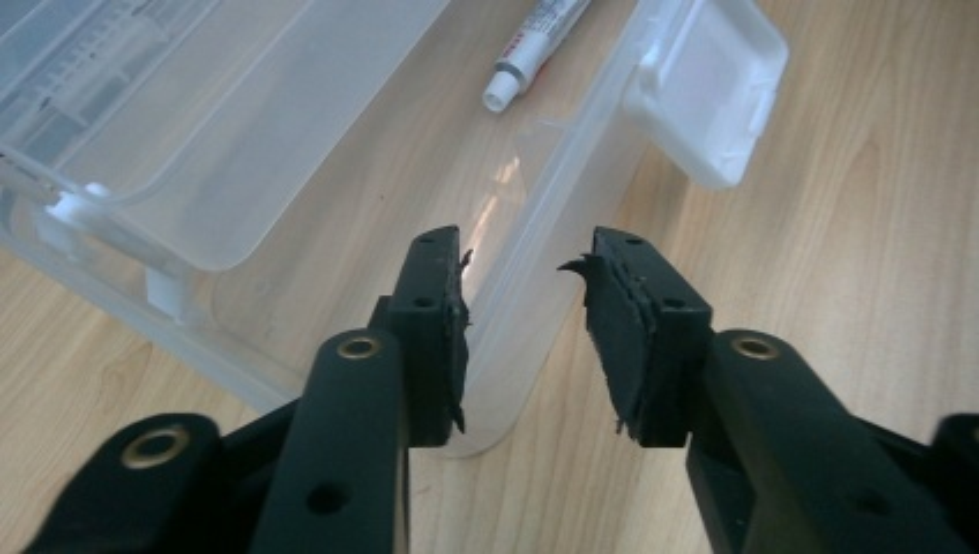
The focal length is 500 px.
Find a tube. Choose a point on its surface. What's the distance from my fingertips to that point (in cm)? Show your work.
Where the fingertips would meet: pixel (534, 286), depth ≈ 11.2 cm
Tube: pixel (527, 47), depth ≈ 26.4 cm
Forward = object depth - fingertip depth = 26.4 - 11.2 = 15.2 cm
Right of the fingertips ≈ 1.0 cm
Down from the fingertips ≈ -12.4 cm
Total distance = √(forward² + right² + down²) = √(15.2² + 1.0² + (-12.4)²) = 19.6 cm
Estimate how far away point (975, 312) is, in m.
0.187
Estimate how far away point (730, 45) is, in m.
0.182
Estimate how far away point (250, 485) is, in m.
0.063
